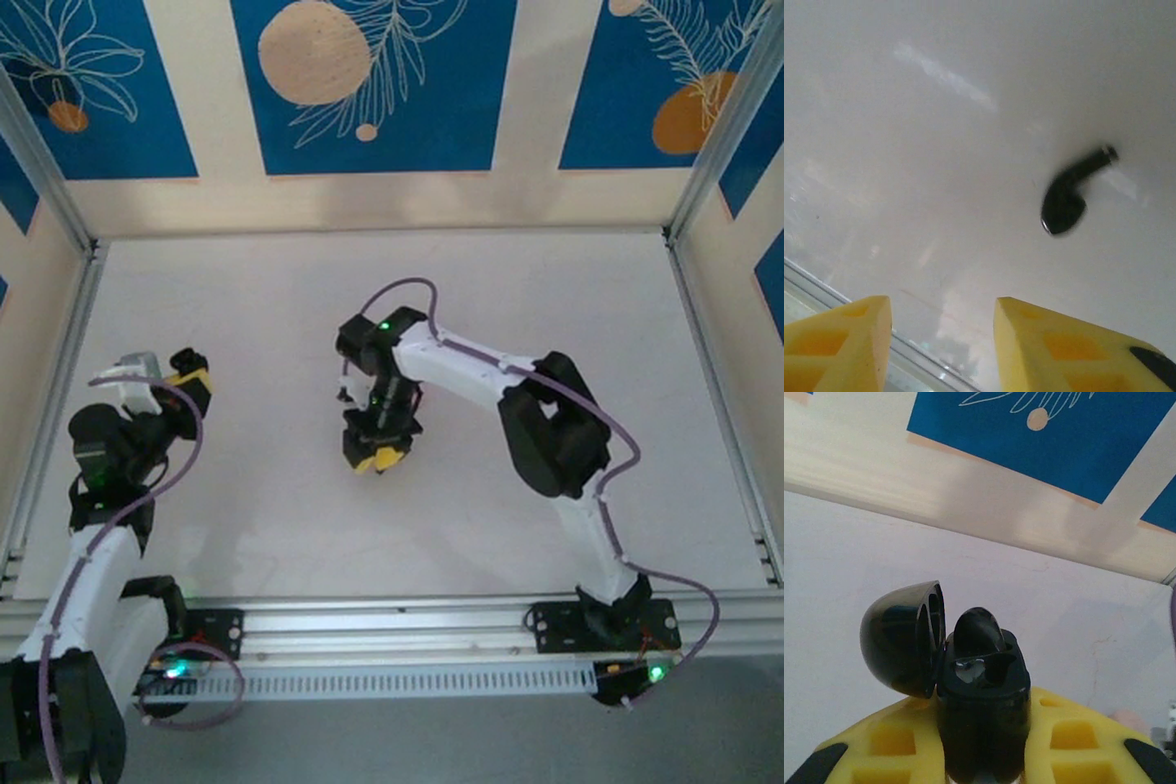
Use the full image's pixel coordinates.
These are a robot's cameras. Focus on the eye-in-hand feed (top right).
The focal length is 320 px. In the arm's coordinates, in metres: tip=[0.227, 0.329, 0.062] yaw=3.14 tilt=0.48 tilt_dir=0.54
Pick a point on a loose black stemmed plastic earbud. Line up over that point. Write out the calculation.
Loose black stemmed plastic earbud: pixel (1066, 200)
Going straight down, the gripper lands at: (993, 206)
Offset right in the image ≈ 0.024 m
Offset up in the image ≈ 0.018 m
Image right, in the arm's axes = (cos(yaw), sin(yaw)) = (cos(3.14), sin(3.14)) = (-1.000, 0.002)
Image up, in the arm's axes = (-sin(yaw), cos(yaw)) = (-0.002, -1.000)
Move = offset right × image right + offset up × image up = 0.024 × (-1.000, 0.002) + 0.018 × (-0.002, -1.000) = (-0.024, -0.018) m
Target = tip + move = (0.227, 0.329) + (-0.024, -0.018) = (0.203, 0.311) m
Distance to move = √((-0.024)² + (-0.018)²) = 0.030 m
Lined up before moving (within 0.02 m)? 0.030 ≥ 0.02, so no
